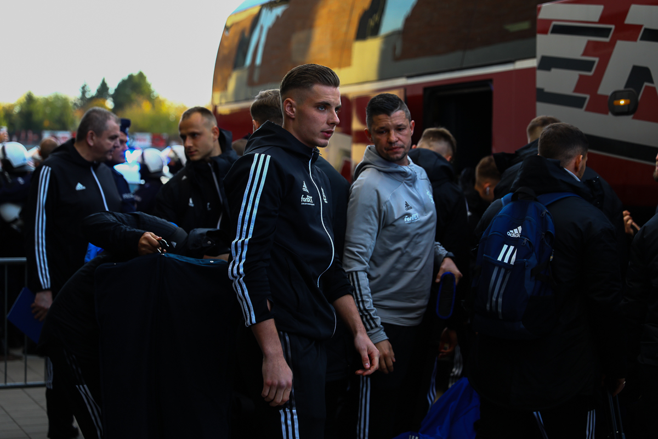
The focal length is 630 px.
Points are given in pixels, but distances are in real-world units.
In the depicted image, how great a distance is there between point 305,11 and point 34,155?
7540 millimetres

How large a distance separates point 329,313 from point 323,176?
2.06ft

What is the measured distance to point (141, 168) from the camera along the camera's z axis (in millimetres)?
8211

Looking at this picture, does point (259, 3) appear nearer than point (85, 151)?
No

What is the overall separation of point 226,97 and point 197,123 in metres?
5.98

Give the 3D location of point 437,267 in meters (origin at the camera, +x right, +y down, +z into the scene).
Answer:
(0.63, 0.28, 3.61)

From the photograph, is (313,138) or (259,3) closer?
(313,138)

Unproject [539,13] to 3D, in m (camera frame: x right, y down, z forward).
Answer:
(1.67, -1.63, 4.99)

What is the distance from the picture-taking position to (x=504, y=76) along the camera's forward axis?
5516 millimetres

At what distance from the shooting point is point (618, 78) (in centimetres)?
451

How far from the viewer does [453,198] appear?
12.8 ft

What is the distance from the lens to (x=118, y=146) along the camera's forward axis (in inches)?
191

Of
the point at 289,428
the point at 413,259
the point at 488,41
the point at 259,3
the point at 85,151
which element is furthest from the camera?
the point at 259,3

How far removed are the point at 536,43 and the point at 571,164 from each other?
2305mm

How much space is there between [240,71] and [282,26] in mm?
1235

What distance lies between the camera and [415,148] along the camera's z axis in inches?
174

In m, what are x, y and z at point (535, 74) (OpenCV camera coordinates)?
(1.73, -1.22, 5.27)

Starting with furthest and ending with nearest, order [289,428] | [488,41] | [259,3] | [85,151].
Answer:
[259,3]
[488,41]
[85,151]
[289,428]

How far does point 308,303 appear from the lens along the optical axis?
2352mm

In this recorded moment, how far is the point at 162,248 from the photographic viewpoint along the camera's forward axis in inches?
109

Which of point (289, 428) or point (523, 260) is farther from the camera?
point (523, 260)

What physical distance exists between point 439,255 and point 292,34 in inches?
221

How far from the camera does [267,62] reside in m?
8.87
